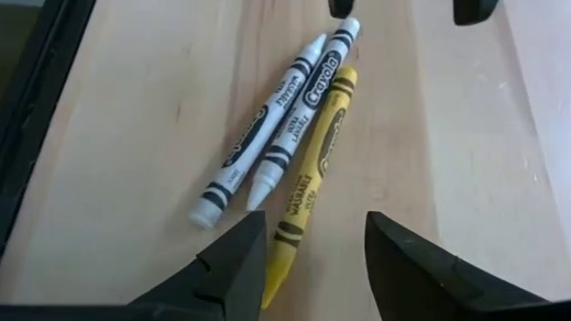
Relative to the camera, is the yellow crayon at (308,185) nearer than point (542,113)?
A. No
B. Yes
B. Yes
How far into the scene is point (288,159), counting from the camera?
A. 0.123m
B. 0.026m
C. 0.074m
D. 0.044m
A. 0.123m
If I'm looking through this camera, how far away is point (180,54)?
A. 0.146m
B. 0.309m
A. 0.146m
how far away is point (410,298) from the camera in this shot
A. 0.112m
B. 0.075m
B. 0.075m
